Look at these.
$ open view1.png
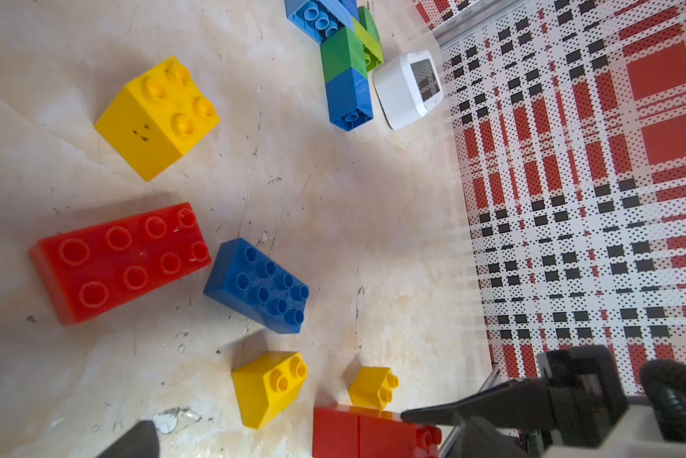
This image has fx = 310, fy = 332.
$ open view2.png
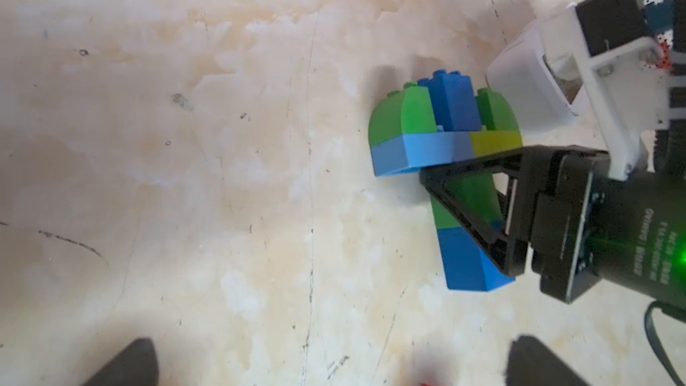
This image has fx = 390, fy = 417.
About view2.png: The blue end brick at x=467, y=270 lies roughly eighteen centimetres from the fingertips.
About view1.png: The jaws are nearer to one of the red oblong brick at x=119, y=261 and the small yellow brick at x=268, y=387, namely the small yellow brick.
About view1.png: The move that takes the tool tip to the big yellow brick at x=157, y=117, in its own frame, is six centimetres to the left, eight centimetres up and eight centimetres forward.
